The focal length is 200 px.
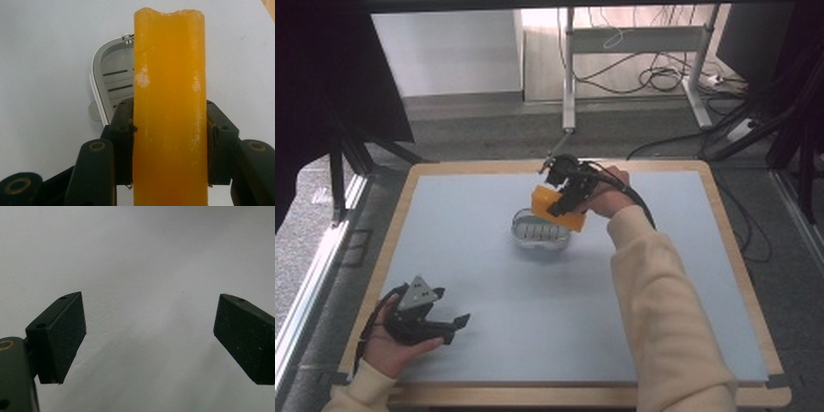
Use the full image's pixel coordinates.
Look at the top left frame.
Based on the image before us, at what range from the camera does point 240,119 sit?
0.759 ft

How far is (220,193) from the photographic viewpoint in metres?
0.214

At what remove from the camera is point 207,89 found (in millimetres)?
237

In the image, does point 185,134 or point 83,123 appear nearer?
point 185,134

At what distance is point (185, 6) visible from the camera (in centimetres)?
25.6

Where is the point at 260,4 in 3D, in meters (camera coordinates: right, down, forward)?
(0.169, -0.136, 0.261)

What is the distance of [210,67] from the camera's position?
0.243m

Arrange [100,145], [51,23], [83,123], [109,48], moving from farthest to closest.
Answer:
[51,23] → [83,123] → [109,48] → [100,145]

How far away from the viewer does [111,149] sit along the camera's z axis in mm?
70

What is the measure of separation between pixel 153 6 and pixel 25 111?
20.2 centimetres

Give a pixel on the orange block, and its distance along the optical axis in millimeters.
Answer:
(169,107), 82 millimeters

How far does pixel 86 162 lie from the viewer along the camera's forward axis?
6.3cm

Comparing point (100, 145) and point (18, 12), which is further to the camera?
point (18, 12)

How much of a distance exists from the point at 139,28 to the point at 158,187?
0.223 feet

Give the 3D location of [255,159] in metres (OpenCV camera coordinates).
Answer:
(0.038, 0.018, 0.061)

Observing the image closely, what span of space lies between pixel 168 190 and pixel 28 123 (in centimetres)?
19.7

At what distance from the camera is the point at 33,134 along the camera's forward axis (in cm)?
22.3
